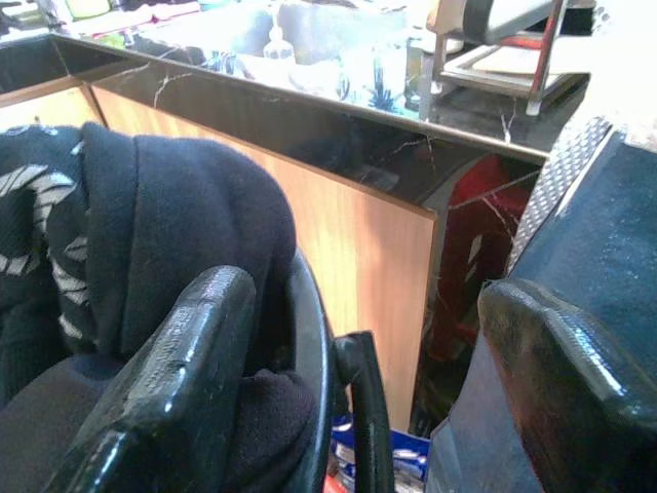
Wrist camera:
Check if pixel [31, 173] is closer to camera than the cabinet at [349, 258].
A) No
B) Yes
-> B)
Depth to pixel [332, 370], please.
A) 4.2 inches
B) 1.9 inches
-> A)
Work out how far pixel [81, 29] is from the camera's viewpoint.
A) 63.9 inches
B) 36.3 inches
-> B)
In terms of distance from the camera, does pixel [151, 167] exceed pixel [515, 212]?
A) Yes
B) No
-> B)
Please report the distance between the lens and pixel [366, 264].
A) 16.2 inches
B) 10.6 inches
C) 24.5 inches
D) 37.2 inches
-> C)
What is the true 3D distance from the cabinet at [349, 258] to pixel [515, 212]?
A) 23.4 inches
B) 11.5 inches
-> B)
how far is it pixel [238, 455] to pixel [151, 167]
A) 1.5 inches
B) 3.2 inches
-> B)
